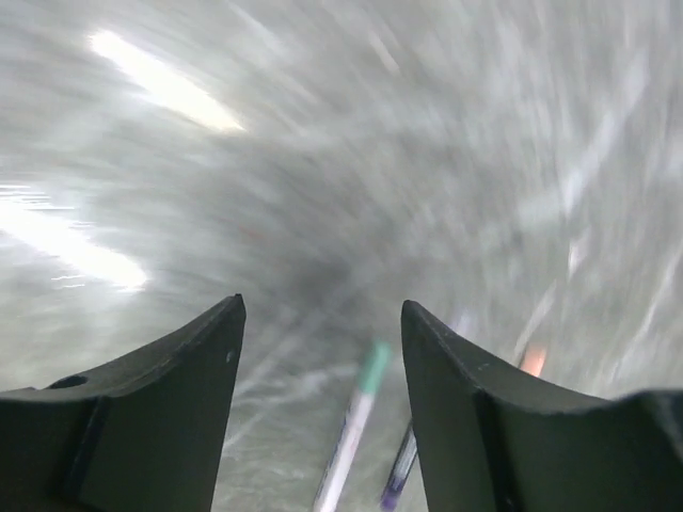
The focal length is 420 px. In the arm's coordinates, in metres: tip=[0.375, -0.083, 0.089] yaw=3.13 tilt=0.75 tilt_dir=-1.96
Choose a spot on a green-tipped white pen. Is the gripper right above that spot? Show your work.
Green-tipped white pen: at (361, 404)
Going straight down, the gripper lands at: (283, 265)
Error right in the image ≈ 0.045 m
Error up in the image ≈ -0.089 m
Image right, in the arm's axes = (cos(yaw), sin(yaw)) = (cos(3.13), sin(3.13)) = (-1.000, 0.012)
Image up, in the arm's axes = (-sin(yaw), cos(yaw)) = (-0.012, -1.000)
Move = error right × image right + error up × image up = 0.045 × (-1.000, 0.012) + (-0.089) × (-0.012, -1.000) = (-0.044, 0.090) m
Goal = tip + move = (0.375, -0.083) + (-0.044, 0.090) = (0.331, 0.007) m
Distance to move = √((-0.044)² + 0.090²) = 0.100 m
Lined up (within 0.02 m)? 0.100 ≥ 0.02, so no
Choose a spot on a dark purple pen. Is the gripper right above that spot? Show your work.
Dark purple pen: at (407, 456)
Going straight down, the gripper lands at: (283, 265)
Error right in the image ≈ 0.078 m
Error up in the image ≈ -0.131 m
Image right, in the arm's axes = (cos(yaw), sin(yaw)) = (cos(3.13), sin(3.13)) = (-1.000, 0.012)
Image up, in the arm's axes = (-sin(yaw), cos(yaw)) = (-0.012, -1.000)
Move = error right × image right + error up × image up = 0.078 × (-1.000, 0.012) + (-0.131) × (-0.012, -1.000) = (-0.076, 0.132) m
Goal = tip + move = (0.375, -0.083) + (-0.076, 0.132) = (0.299, 0.049) m
Distance to move = √((-0.076)² + 0.132²) = 0.152 m
Lined up (within 0.02 m)? 0.152 ≥ 0.02, so no
